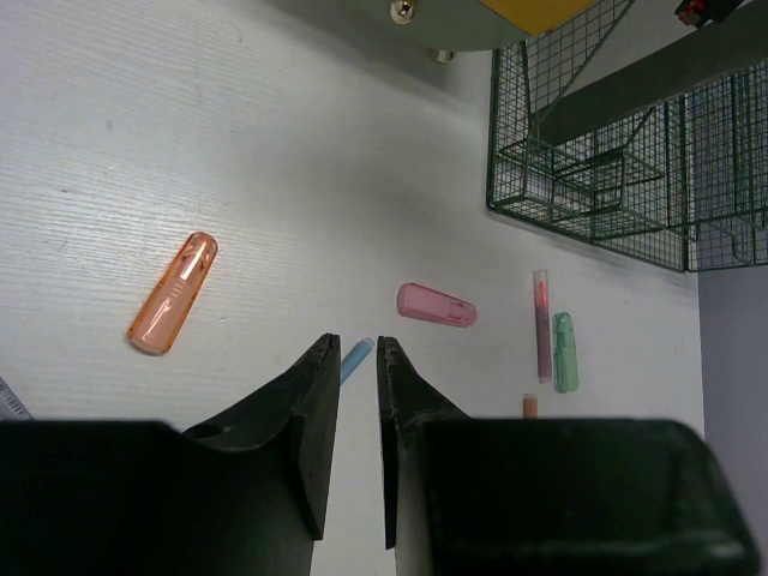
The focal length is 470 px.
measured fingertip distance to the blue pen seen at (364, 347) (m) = 0.232
